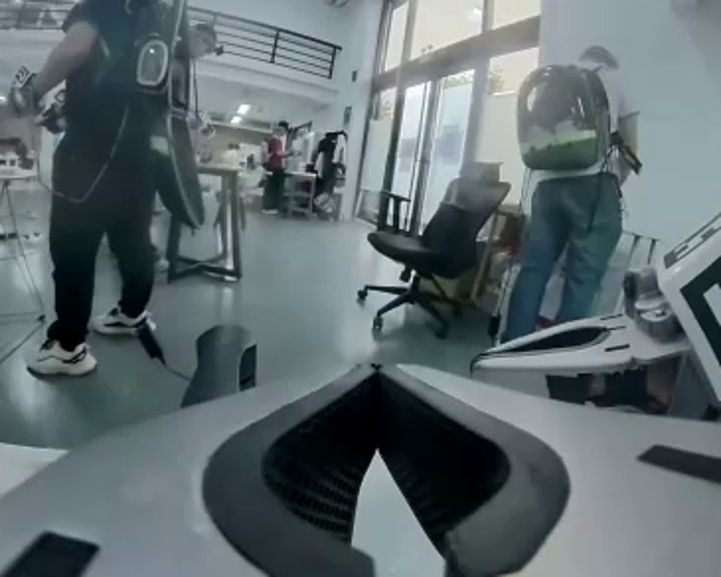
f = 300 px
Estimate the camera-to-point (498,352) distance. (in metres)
~0.20 m

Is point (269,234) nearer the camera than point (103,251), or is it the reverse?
Point (103,251)

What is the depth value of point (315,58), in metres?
~4.81 m

